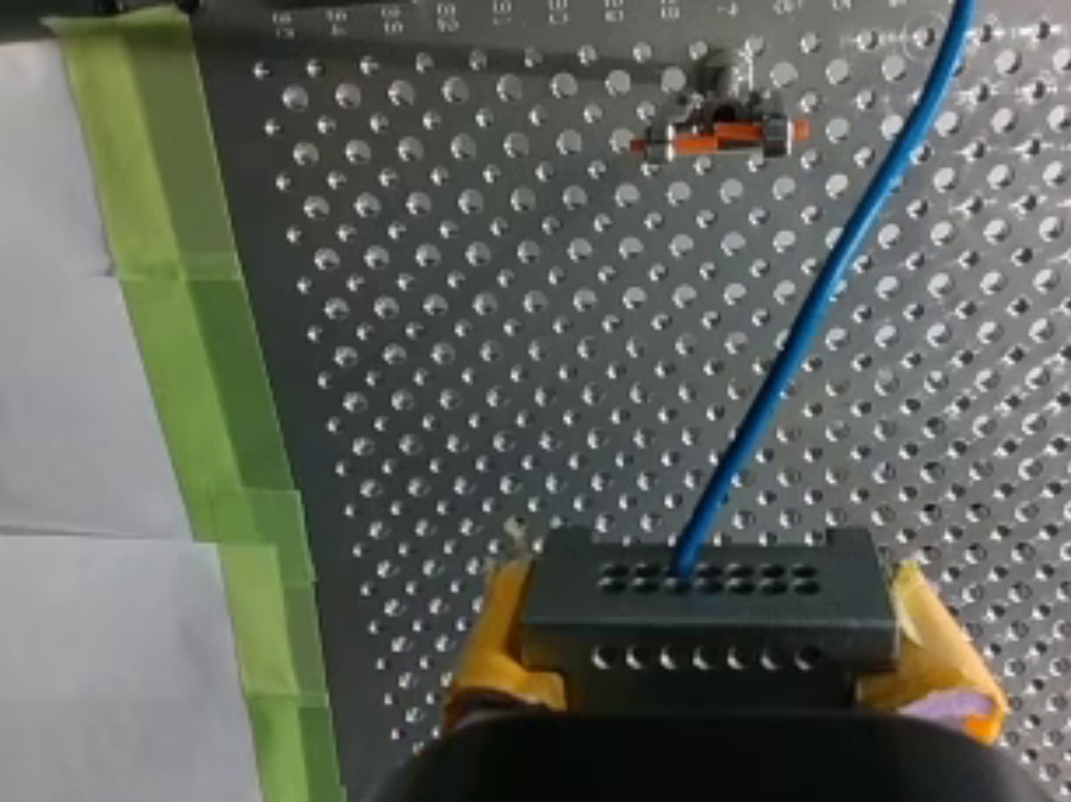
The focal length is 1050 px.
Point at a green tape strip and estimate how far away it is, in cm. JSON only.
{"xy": [131, 54], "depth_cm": 38.6}
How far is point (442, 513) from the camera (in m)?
0.460
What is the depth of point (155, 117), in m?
0.395
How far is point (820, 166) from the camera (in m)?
0.394
